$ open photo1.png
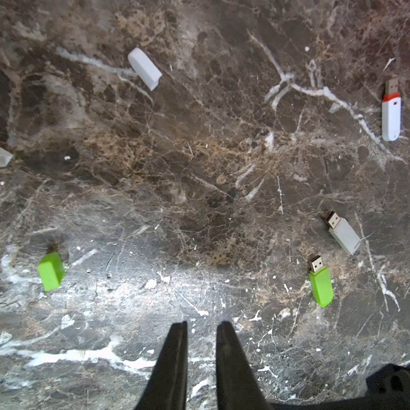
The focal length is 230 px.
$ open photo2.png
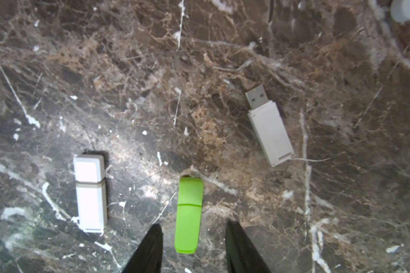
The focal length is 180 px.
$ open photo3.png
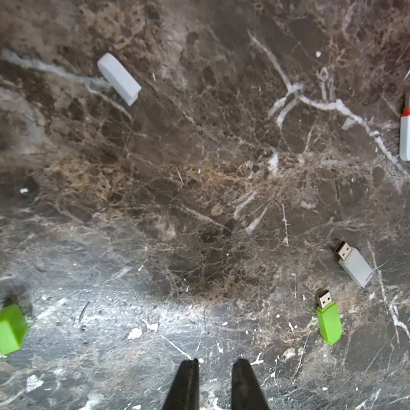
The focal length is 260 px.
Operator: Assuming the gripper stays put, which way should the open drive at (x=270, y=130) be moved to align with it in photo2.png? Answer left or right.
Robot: left
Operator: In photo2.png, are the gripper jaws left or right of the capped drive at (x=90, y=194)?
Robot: right
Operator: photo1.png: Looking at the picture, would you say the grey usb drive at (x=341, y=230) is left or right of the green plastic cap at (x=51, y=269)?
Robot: right
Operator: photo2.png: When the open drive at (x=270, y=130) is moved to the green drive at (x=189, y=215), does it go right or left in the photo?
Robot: left
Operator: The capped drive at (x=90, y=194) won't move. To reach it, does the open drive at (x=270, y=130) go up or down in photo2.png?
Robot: down
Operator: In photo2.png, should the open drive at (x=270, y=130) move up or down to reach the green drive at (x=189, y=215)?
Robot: down
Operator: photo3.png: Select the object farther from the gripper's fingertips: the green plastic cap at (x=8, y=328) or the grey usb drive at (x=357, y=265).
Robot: grey usb drive
